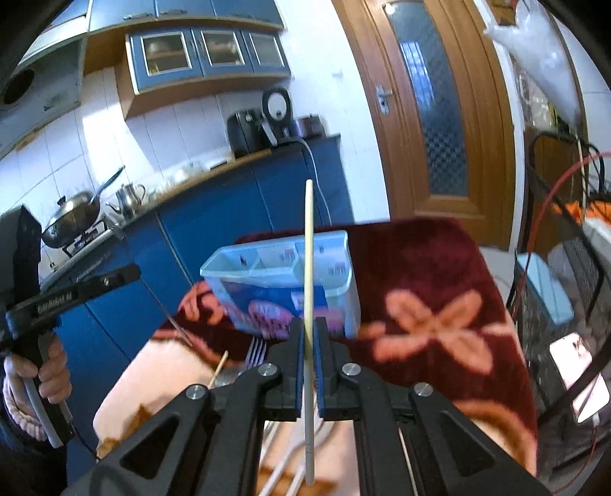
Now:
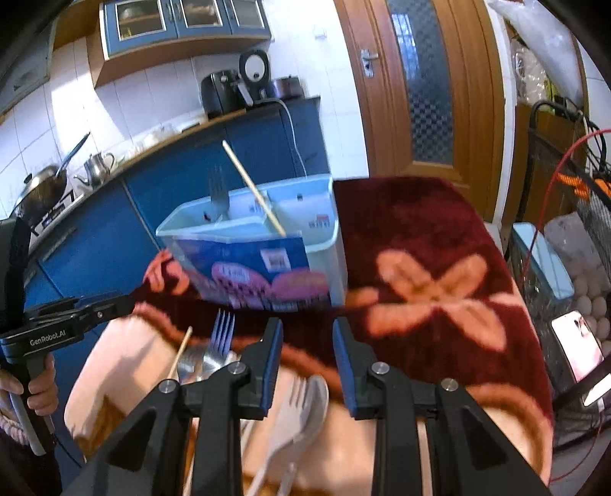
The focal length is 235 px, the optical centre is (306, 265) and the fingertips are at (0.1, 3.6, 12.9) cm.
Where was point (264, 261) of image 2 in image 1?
[293, 302]
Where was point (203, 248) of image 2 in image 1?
[243, 289]
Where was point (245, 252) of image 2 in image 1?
[278, 293]
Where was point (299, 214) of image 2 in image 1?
[320, 263]
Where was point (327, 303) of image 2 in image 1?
[342, 335]
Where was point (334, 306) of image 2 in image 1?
[348, 337]
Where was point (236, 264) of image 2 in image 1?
[270, 303]
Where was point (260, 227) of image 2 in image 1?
[290, 275]
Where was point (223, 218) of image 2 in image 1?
[257, 263]
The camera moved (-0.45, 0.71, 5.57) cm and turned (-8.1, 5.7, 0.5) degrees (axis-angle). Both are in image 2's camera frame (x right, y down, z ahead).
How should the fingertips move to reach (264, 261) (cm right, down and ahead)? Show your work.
Match in image 1: (293, 302)
Lens distortion: small
Without the rotation = (293, 302) rotated by (8.1, -5.7, -0.5) degrees = (270, 269)
Shift in y = 269 - 261 = 8 px, too small to triangulate
Estimated depth ≈ 18.4 cm
Right of the camera = (x - centre x) · depth / focal length = (264 - 306) · 18.4 / 235 = -3.3 cm
Down from the camera = (y - centre y) · depth / focal length = (261 - 265) · 18.4 / 235 = -0.3 cm
From the fingertips = (right, down, depth) - fingertips = (-3.3, -0.3, 18.4) - (0.1, 3.6, 12.9) = (-3.4, -3.9, 5.5) cm
Between the fingers? no
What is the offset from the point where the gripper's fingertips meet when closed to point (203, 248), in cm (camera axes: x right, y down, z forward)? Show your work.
Match in image 1: (243, 289)
Lens distortion: too large to triangulate
Estimated depth ≈ 18.5 cm
Right of the camera ≈ -8.7 cm
Down from the camera ≈ -1.4 cm
From the fingertips = (right, down, depth) - fingertips = (-8.7, -1.4, 18.5) - (0.1, 3.6, 12.9) = (-8.8, -5.0, 5.6) cm
Between the fingers? no
